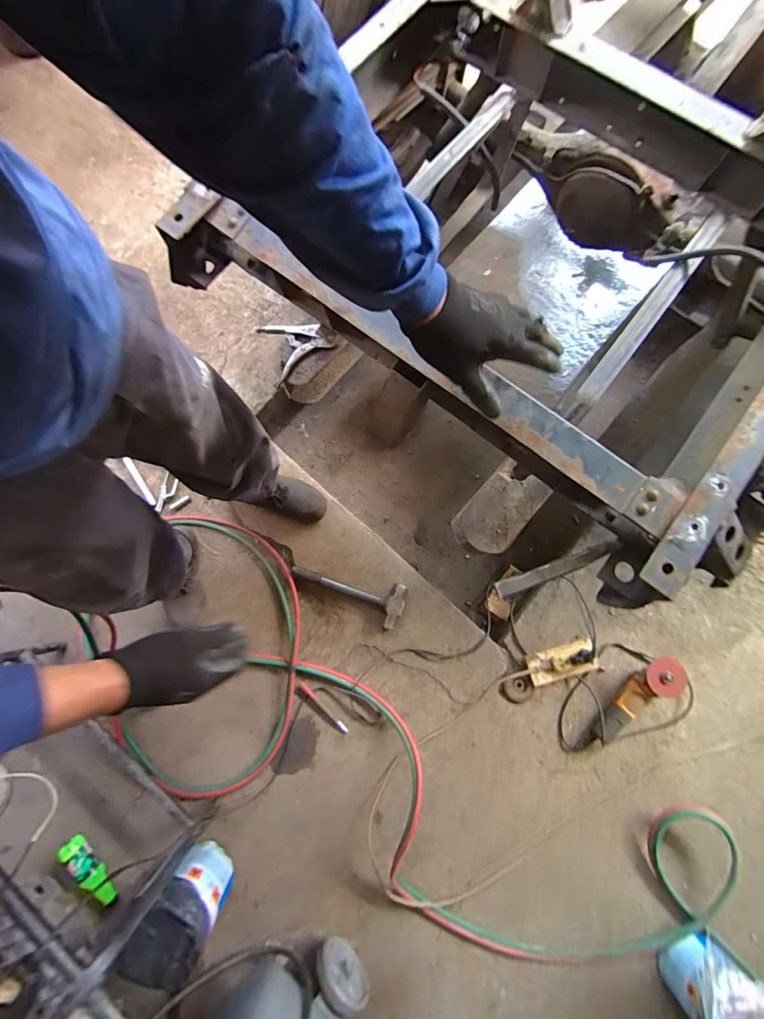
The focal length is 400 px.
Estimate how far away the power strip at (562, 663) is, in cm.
111.9
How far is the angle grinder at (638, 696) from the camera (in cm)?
108.7
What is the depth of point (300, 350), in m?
1.016
